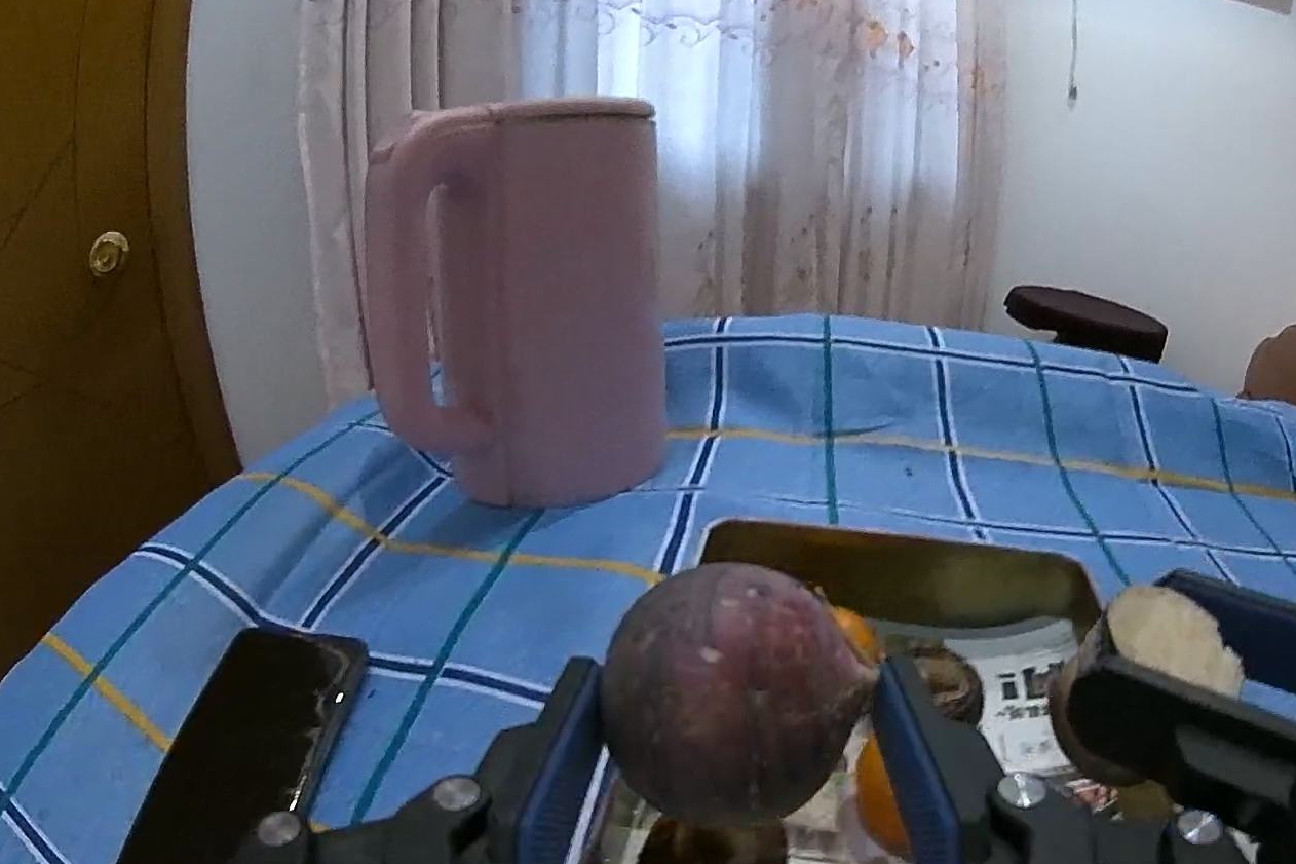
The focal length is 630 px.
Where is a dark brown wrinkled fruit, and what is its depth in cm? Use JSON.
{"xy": [736, 687], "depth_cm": 9.6}
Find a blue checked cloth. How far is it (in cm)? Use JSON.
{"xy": [1113, 464], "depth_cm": 37.8}
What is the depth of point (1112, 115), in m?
1.776
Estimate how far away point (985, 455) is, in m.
0.383
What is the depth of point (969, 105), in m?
1.800
